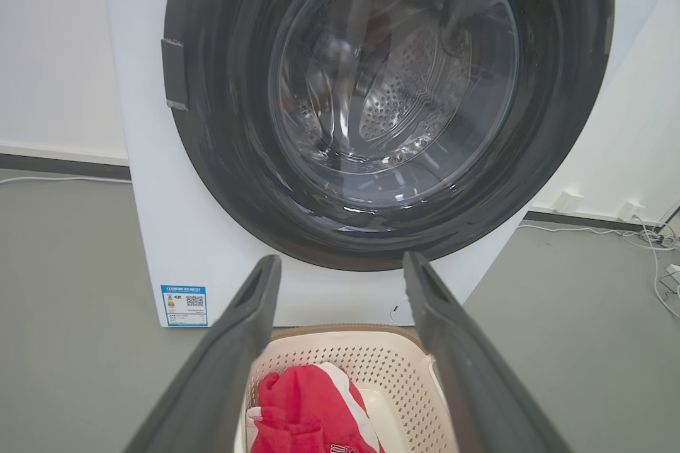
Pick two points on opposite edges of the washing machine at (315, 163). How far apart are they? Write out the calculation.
Physical size ≈ 53.4 cm
Edge pixels: (130, 163), (560, 163)
Size in pixels = 560 − 130 = 430 px
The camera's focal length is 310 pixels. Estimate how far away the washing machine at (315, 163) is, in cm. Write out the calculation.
Depth = focal length × physical size / size in pixels = 310 × 53.4 / 430 = 38.5 cm
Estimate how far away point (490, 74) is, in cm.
37.2
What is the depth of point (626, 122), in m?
0.946
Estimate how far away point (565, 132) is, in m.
0.377
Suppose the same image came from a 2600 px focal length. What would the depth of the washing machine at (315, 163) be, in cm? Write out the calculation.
Depth = focal length × physical size / size in pixels = 2600 × 53.4 / 430 = 322.9 cm
